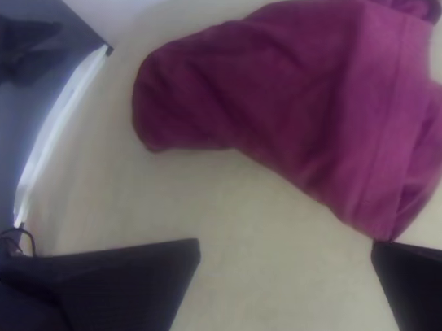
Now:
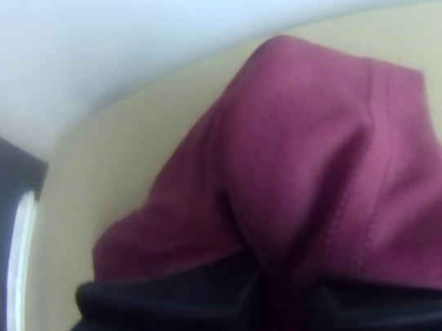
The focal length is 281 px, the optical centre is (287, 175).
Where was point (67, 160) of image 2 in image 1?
[160, 20]
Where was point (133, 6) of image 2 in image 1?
out of view
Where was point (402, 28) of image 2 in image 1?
out of view
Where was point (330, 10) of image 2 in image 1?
out of view
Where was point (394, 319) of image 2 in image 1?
on the gripper
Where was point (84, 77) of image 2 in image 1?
out of view
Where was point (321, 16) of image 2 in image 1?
out of view
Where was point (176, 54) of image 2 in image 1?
out of view
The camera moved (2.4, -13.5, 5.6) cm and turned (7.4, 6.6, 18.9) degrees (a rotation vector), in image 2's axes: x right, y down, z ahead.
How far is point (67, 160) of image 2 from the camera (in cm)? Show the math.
Same point in image 1: (160, 20)
Lens distortion: too large to triangulate
Estimated depth ≈ 45.4 cm
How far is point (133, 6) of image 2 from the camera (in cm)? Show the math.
Same point in image 1: out of view, so can't triangulate
Estimated depth ≈ 33.4 cm
